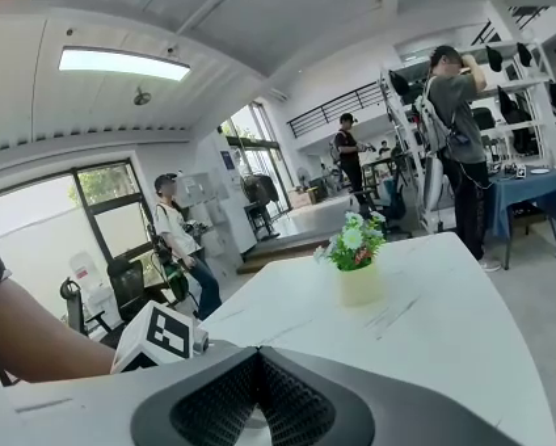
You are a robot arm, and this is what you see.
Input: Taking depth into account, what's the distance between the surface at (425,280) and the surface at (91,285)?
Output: 8.9 feet
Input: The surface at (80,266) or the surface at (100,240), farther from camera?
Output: The surface at (100,240) is deeper.
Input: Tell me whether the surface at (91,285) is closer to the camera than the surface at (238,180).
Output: yes
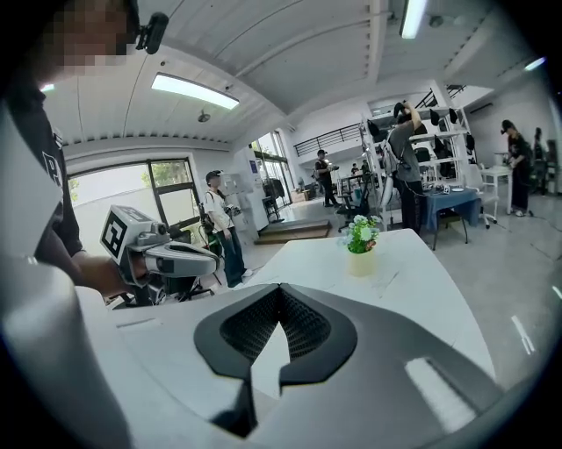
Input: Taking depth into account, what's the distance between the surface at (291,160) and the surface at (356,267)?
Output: 18.3 feet
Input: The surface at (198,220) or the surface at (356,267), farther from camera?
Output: The surface at (198,220) is deeper.
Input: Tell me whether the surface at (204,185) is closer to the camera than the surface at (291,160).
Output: yes
